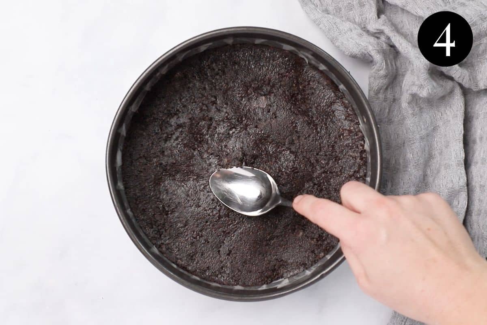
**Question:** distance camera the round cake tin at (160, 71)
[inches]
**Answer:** 20.7 in

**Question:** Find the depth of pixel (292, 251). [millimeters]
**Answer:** 538 mm

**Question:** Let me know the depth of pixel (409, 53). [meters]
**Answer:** 0.533 m

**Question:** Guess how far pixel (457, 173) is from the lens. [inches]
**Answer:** 21.2 in

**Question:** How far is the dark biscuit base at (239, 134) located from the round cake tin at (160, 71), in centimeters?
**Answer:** 8.8 cm

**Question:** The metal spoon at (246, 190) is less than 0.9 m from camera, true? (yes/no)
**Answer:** yes

